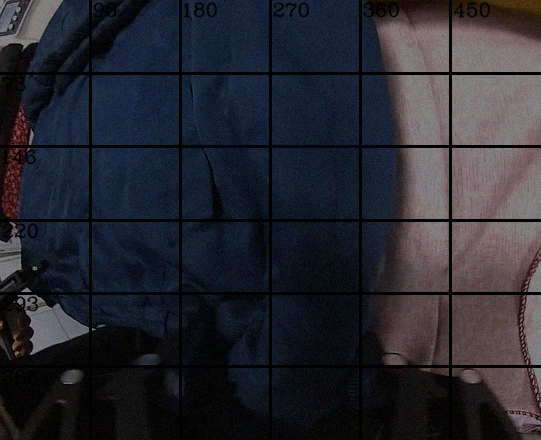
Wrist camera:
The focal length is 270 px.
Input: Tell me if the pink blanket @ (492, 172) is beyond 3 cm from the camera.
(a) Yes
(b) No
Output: a
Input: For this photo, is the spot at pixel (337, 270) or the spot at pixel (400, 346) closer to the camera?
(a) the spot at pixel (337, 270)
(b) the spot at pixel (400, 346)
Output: a
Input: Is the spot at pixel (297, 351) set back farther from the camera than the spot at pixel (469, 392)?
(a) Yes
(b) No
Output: a
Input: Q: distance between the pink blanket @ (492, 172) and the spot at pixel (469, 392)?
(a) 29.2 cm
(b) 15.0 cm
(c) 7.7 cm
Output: c
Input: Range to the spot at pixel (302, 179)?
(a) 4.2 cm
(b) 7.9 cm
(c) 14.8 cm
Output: b
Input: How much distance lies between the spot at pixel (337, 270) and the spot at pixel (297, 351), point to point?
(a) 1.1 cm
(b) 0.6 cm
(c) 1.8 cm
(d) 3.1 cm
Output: d
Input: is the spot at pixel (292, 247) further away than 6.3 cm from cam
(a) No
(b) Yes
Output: b
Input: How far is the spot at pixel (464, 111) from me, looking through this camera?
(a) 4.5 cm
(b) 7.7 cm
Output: b
